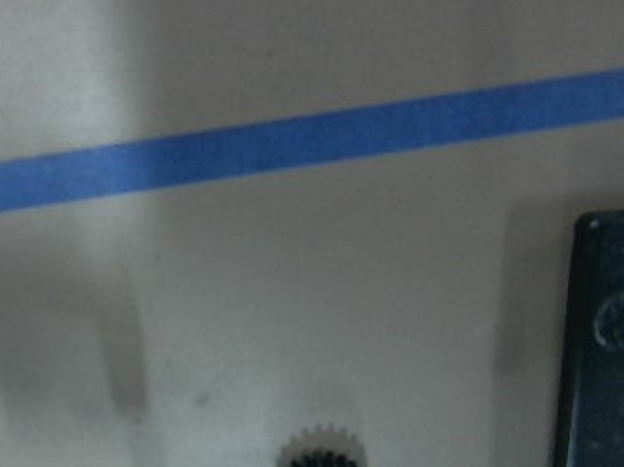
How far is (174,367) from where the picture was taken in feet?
0.552

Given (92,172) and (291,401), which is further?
(291,401)

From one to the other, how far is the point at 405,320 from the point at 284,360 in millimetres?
28

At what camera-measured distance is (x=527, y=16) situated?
0.154 m

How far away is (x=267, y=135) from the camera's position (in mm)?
155

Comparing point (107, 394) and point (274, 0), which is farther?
point (107, 394)

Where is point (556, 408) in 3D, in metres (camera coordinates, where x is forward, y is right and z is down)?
(0.182, 0.056, 0.040)

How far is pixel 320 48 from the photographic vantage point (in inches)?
5.96

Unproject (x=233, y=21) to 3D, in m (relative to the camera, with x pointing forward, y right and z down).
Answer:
(0.148, -0.015, -0.039)

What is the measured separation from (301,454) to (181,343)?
39 mm

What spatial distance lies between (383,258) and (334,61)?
0.042m

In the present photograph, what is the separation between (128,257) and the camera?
0.523ft

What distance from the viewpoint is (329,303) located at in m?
0.168

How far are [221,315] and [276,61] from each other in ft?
0.175

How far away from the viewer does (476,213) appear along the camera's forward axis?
16.5cm

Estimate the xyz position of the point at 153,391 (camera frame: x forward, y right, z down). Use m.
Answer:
(0.169, -0.034, 0.035)

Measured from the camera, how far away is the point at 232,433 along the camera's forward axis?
17.5 centimetres

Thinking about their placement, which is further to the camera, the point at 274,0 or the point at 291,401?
the point at 291,401

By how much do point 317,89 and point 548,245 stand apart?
6.0 cm

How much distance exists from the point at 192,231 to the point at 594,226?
8.0 cm

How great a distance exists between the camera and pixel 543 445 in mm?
185
